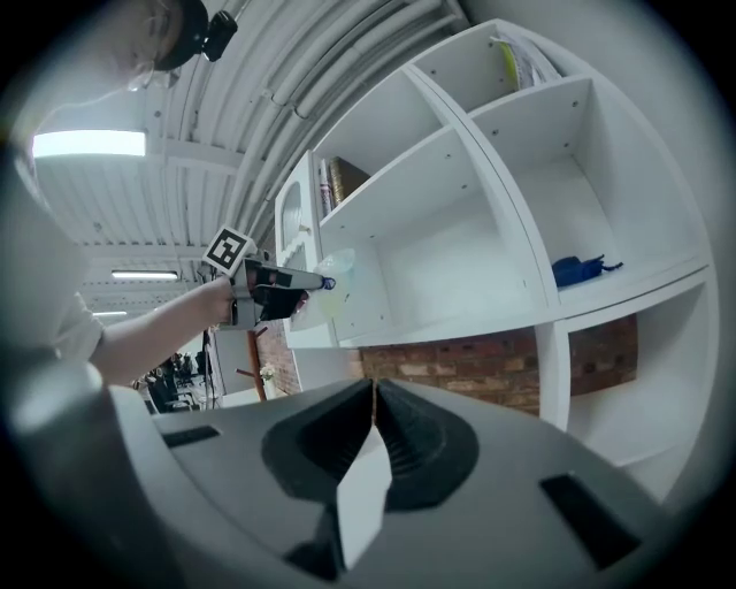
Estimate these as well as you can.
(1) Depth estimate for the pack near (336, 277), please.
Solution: 30.4 centimeters
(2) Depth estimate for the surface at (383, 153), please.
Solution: 54.2 centimeters
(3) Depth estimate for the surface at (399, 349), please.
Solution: 65.2 centimeters
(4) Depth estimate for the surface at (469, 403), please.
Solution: 6.7 centimeters
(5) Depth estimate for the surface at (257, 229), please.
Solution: 182.8 centimeters
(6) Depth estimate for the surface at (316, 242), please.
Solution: 43.1 centimeters
